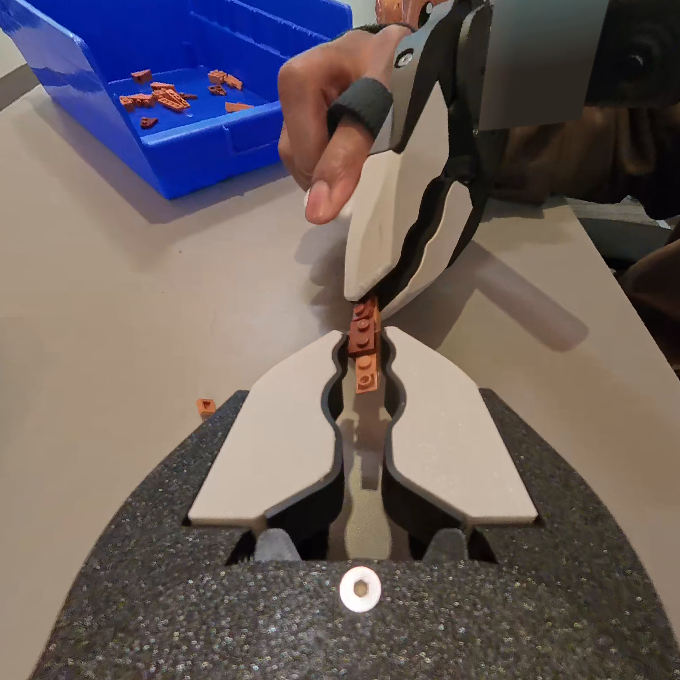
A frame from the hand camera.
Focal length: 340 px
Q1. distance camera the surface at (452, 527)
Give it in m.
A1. ~0.060 meters

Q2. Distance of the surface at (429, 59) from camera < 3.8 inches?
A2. no

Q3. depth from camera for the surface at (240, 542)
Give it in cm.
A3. ~6.0 centimeters

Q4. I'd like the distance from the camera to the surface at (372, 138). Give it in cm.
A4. ~14.7 centimeters

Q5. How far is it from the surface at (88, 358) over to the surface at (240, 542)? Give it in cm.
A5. ~19.1 centimeters

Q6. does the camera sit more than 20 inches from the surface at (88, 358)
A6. no

